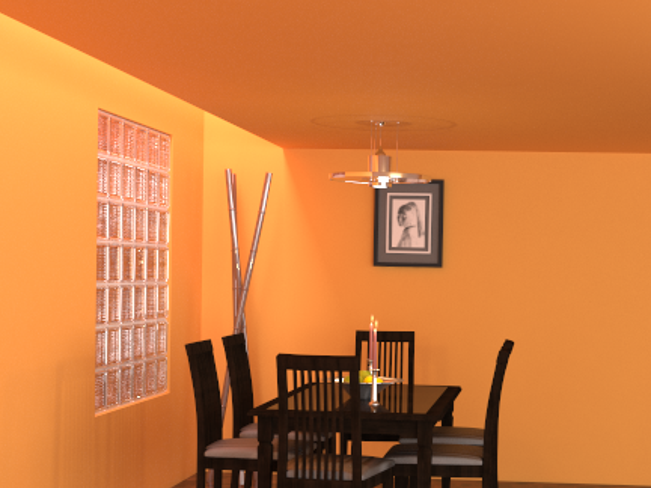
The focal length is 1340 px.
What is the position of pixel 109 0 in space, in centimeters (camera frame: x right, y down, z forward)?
(-51, -57, 327)

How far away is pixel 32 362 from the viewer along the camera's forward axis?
4822mm

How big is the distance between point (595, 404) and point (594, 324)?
41cm

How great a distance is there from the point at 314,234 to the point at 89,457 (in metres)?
2.06

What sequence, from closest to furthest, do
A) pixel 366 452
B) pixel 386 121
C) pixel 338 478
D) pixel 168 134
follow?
pixel 338 478
pixel 386 121
pixel 168 134
pixel 366 452

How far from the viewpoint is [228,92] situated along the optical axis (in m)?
4.89

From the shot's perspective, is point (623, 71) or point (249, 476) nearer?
point (623, 71)

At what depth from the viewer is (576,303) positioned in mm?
6816

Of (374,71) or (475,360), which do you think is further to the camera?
(475,360)

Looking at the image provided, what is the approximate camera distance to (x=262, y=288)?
7.08m

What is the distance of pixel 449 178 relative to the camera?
273 inches

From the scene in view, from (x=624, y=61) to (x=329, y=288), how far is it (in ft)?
11.0

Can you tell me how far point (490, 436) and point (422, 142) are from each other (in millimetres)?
2059

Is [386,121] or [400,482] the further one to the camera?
[386,121]

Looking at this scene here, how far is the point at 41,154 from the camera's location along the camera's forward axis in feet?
16.1

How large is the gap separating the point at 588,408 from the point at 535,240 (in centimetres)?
92

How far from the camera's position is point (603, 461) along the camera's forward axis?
6775mm

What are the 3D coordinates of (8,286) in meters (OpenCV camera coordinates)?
(-1.06, 0.15, 4.61)

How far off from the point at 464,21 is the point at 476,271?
3629mm

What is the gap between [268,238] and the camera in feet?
23.2

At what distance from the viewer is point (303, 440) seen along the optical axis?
14.8 feet

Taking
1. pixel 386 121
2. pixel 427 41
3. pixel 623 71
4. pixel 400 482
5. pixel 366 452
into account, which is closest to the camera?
pixel 427 41

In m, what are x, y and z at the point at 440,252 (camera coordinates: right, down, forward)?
(0.60, 0.04, 6.91)
